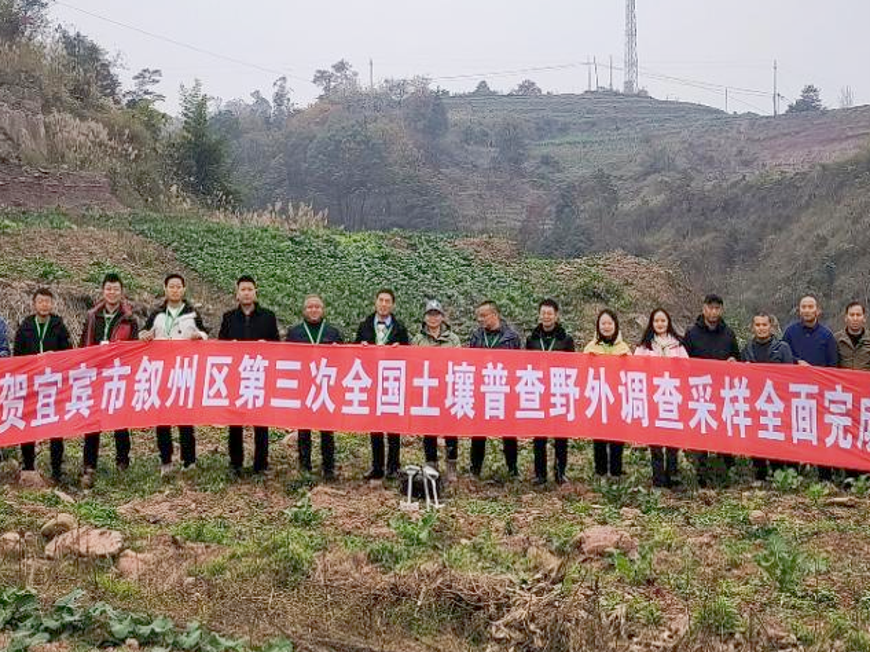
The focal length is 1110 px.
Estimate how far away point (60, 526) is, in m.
7.371
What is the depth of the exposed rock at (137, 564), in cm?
679.3
